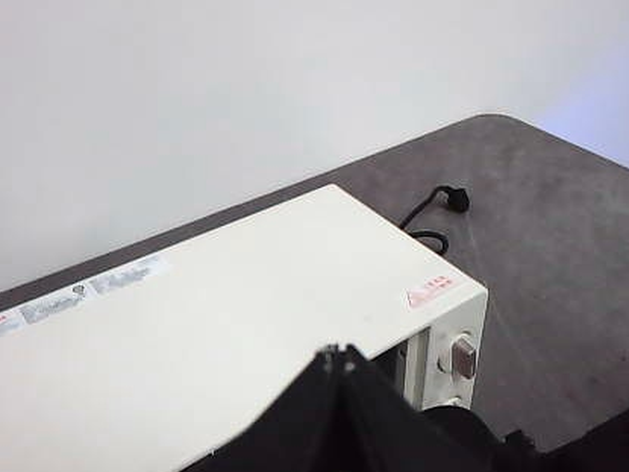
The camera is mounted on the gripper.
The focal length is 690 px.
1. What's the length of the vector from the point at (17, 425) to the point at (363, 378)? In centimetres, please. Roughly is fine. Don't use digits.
thirty-eight centimetres
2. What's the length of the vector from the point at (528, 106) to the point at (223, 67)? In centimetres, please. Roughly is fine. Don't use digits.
sixty-nine centimetres
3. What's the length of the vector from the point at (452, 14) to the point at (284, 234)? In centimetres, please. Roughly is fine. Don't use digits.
sixty-seven centimetres
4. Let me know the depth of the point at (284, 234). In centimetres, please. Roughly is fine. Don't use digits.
fifty-nine centimetres
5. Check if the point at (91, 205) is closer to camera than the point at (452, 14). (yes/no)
yes
